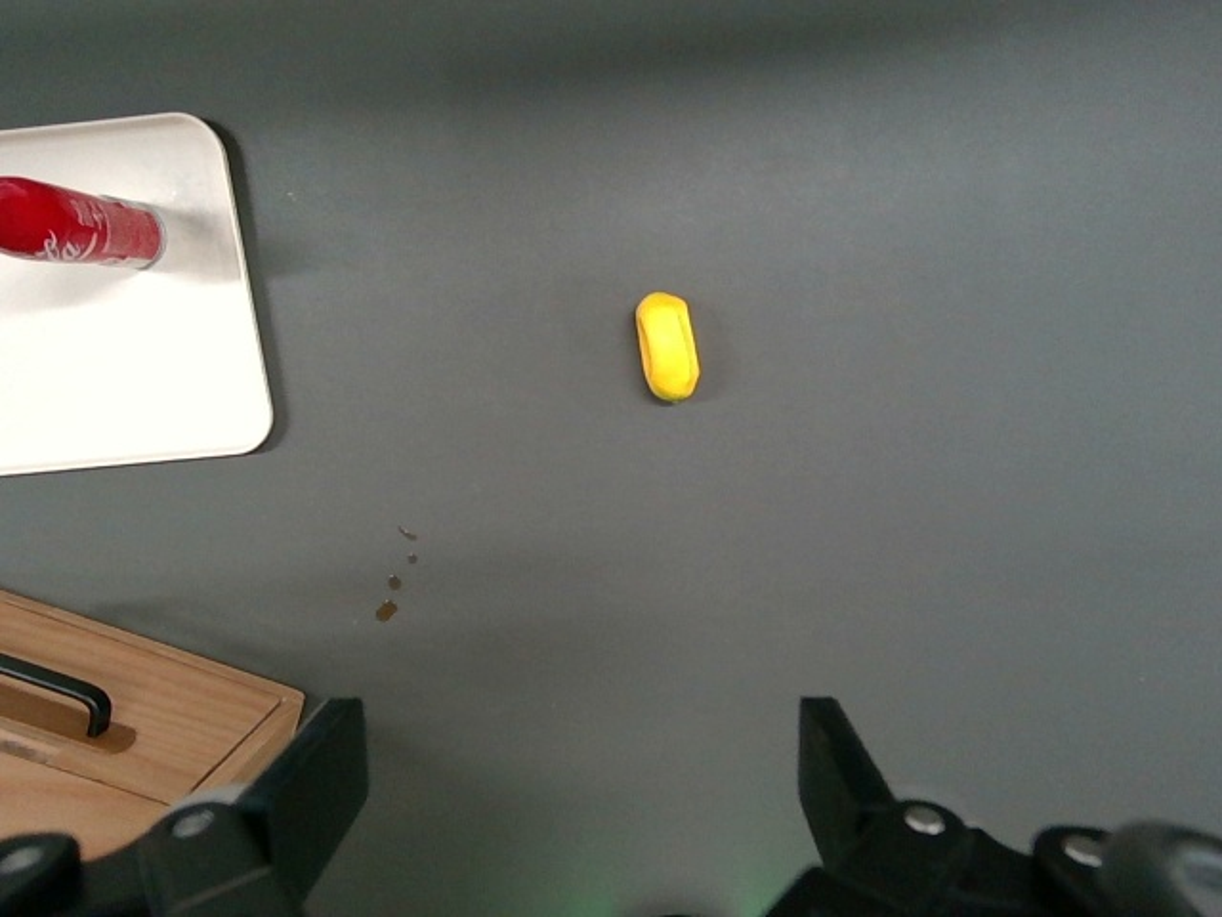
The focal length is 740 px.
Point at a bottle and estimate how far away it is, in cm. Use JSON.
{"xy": [48, 220], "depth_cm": 47.2}
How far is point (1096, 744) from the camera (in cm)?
65.0
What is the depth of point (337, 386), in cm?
60.2
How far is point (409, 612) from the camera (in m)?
0.638
